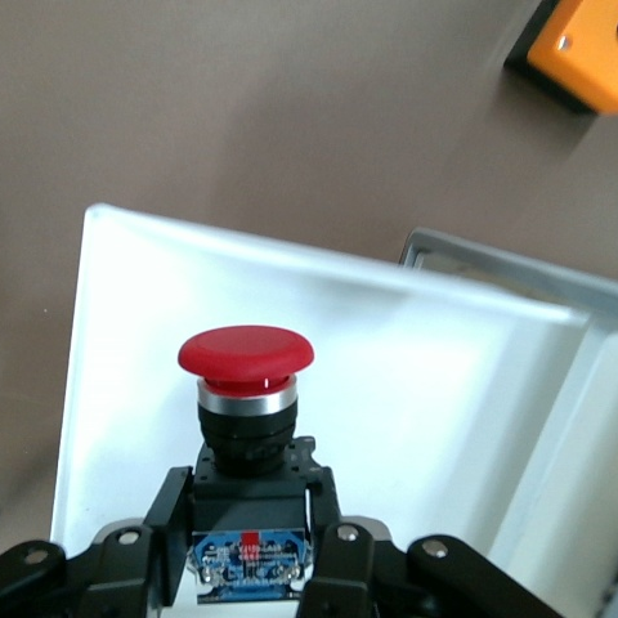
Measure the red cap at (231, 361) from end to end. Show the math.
Real span ≈ 4.0 cm
Endpoints: (178, 361), (312, 361)
Apparent span = 312 − 178 = 134 px
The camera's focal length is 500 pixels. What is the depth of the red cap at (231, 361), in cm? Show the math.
Depth = focal length × real span ÷ apparent span = 500 × 4.0 ÷ 134 = 14.9 cm
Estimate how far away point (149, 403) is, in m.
0.27
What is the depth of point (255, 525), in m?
0.14
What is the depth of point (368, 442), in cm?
28.8
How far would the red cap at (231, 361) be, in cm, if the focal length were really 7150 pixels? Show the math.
Depth = focal length × real span ÷ apparent span = 7150 × 4.0 ÷ 134 = 213.4 cm
